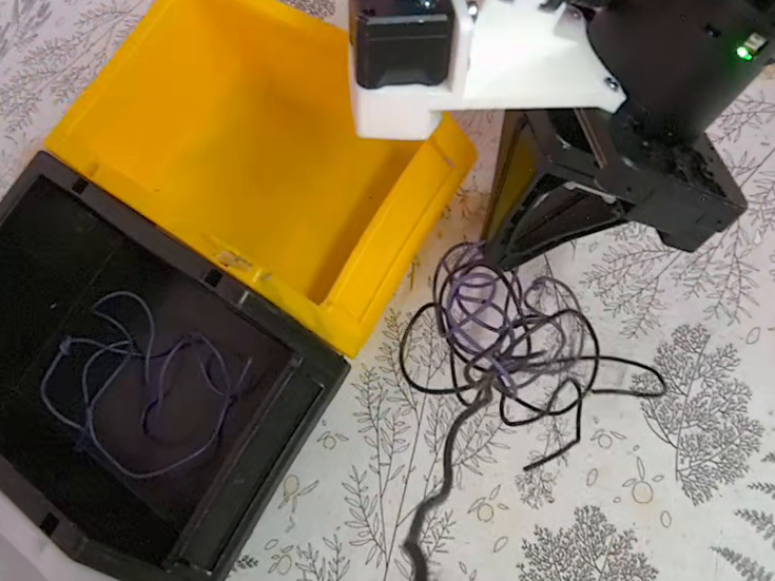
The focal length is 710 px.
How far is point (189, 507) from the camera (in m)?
0.348
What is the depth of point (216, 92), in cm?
42.0
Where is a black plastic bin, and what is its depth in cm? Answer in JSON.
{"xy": [59, 249], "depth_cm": 37.5}
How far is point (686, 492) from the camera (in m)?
0.313
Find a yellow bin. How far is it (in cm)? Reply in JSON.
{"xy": [207, 130], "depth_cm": 42.0}
